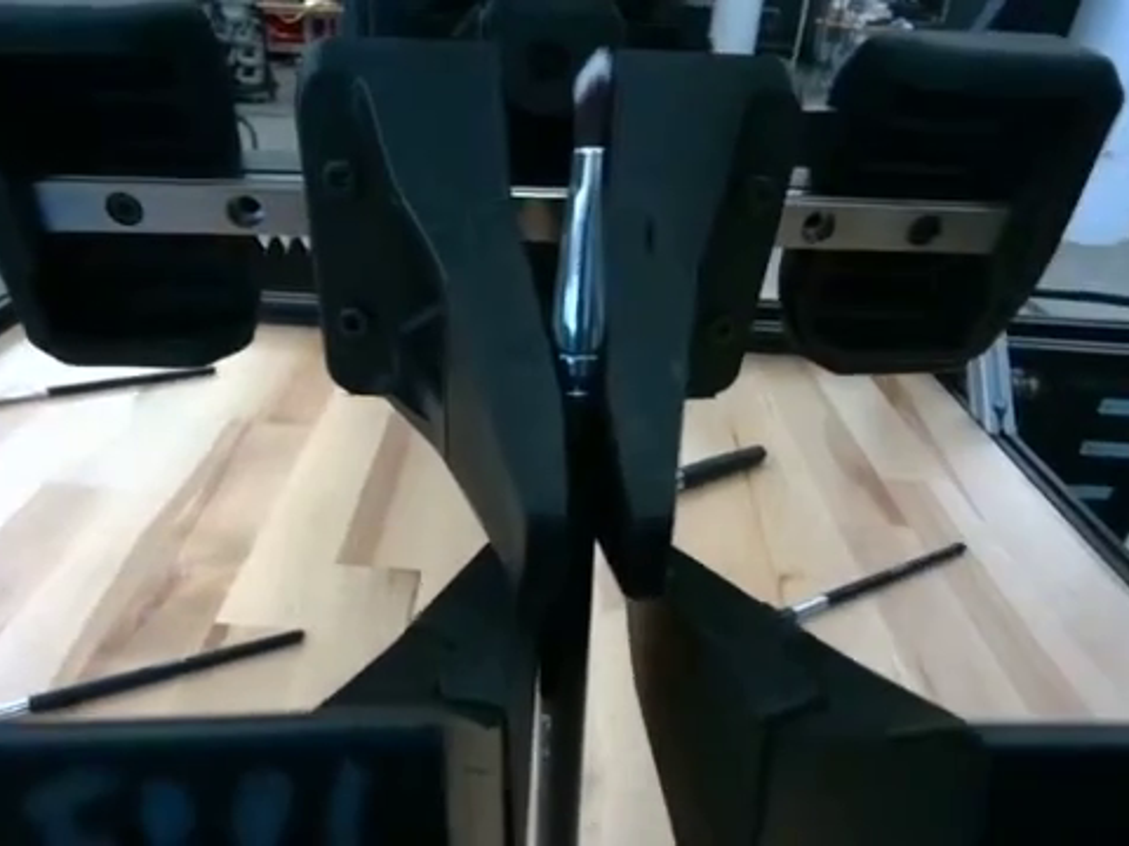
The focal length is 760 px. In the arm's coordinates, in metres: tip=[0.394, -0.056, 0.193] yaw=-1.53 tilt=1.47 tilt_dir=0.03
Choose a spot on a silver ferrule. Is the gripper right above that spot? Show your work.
Silver ferrule: pixel (579, 257)
Going straight down, the gripper lands at: (592, 562)
Gap right in the image ≈ -0.005 m
Gap up in the image ≈ 0.013 m
Image right, in the arm's axes = (cos(yaw), sin(yaw)) = (cos(-1.53), sin(-1.53)) = (0.041, -0.999)
Image up, in the arm's axes = (-sin(yaw), cos(yaw)) = (0.999, 0.041)
Move = gap right × image right + gap up × image up = -0.005 × (0.041, -0.999) + 0.013 × (0.999, 0.041) = (0.013, 0.006) m
New position = tip + move = (0.394, -0.056) + (0.013, 0.006) = (0.407, -0.050) m
Distance to move = √(0.013² + 0.006²) = 0.014 m
Lined up (within 0.02 m)? 0.014 < 0.02, so yes
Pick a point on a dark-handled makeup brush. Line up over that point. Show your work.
Dark-handled makeup brush: pixel (942, 555)
Going straight down, the gripper lands at: (592, 562)
Gap right in the image ≈ 0.224 m
Gap up in the image ≈ 0.242 m
Image right, in the arm's axes = (cos(yaw), sin(yaw)) = (cos(-1.53), sin(-1.53)) = (0.041, -0.999)
Image up, in the arm's axes = (-sin(yaw), cos(yaw)) = (0.999, 0.041)
Move = gap right × image right + gap up × image up = 0.224 × (0.041, -0.999) + 0.242 × (0.999, 0.041) = (0.251, -0.214) m
New position = tip + move = (0.394, -0.056) + (0.251, -0.214) = (0.645, -0.270) m
Distance to move = √(0.251² + (-0.214)²) = 0.330 m
Lined up before the move (within 0.02 m)? 0.330 ≥ 0.02, so no
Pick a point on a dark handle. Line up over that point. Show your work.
Dark handle: pixel (732, 461)
Going straight down, the gripper lands at: (592, 562)
Gap right in the image ≈ 0.128 m
Gap up in the image ≈ 0.316 m
Image right, in the arm's axes = (cos(yaw), sin(yaw)) = (cos(-1.53), sin(-1.53)) = (0.041, -0.999)
Image up, in the arm's axes = (-sin(yaw), cos(yaw)) = (0.999, 0.041)
Move = gap right × image right + gap up × image up = 0.128 × (0.041, -0.999) + 0.316 × (0.999, 0.041) = (0.321, -0.115) m
New position = tip + move = (0.394, -0.056) + (0.321, -0.115) = (0.715, -0.171) m
Distance to move = √(0.321² + (-0.115)²) = 0.341 m
Lined up before the move (within 0.02 m)? 0.341 ≥ 0.02, so no
